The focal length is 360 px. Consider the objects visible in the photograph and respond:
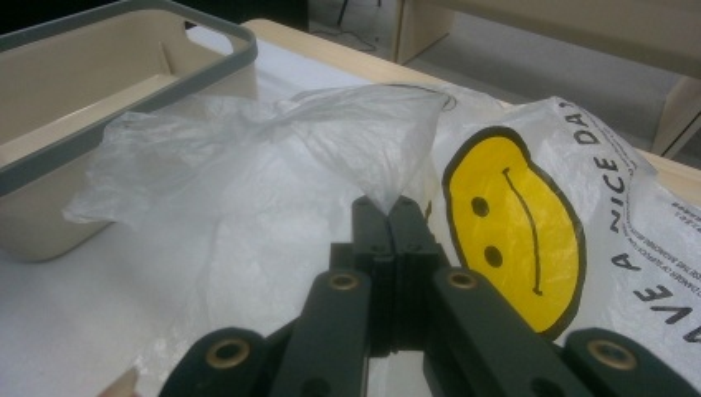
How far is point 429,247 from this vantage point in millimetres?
81

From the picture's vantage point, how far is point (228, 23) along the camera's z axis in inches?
14.24

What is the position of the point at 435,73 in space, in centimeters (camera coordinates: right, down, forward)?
(43.7, -63.7, 183.0)

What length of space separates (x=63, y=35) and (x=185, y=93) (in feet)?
0.64

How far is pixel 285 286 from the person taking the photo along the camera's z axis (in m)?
0.26

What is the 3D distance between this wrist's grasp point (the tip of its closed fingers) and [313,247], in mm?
175

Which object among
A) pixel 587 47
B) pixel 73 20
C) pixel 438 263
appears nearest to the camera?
pixel 438 263

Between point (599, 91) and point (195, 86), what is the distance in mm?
2051

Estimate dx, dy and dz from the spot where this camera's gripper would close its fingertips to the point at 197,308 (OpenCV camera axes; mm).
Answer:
(-115, 70, 137)

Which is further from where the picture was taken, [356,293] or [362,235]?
[362,235]

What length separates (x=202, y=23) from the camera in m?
0.38

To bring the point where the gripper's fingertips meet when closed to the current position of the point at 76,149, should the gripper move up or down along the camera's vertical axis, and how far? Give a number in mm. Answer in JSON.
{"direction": "up", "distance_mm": 40}

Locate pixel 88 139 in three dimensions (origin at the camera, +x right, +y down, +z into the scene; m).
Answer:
(-0.179, -0.040, 0.244)

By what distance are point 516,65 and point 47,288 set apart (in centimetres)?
214.2

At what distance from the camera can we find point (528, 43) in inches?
81.97

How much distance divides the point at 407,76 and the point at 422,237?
44.8 centimetres

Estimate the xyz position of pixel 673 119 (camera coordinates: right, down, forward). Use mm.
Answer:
(1320, -321, 1456)

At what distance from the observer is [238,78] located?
0.34 m

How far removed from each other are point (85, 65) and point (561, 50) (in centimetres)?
233.7

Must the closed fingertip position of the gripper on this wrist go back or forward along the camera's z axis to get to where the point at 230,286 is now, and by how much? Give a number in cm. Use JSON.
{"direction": "forward", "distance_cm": 14.7}

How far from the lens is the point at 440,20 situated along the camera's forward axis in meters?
1.96

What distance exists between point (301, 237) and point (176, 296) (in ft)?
0.33

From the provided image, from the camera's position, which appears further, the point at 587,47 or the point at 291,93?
the point at 587,47

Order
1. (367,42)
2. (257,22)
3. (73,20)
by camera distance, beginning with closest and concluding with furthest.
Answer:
(73,20)
(257,22)
(367,42)

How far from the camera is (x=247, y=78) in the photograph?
0.35 meters

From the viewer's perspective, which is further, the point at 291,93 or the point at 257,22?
the point at 257,22

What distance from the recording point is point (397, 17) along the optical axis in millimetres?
1670
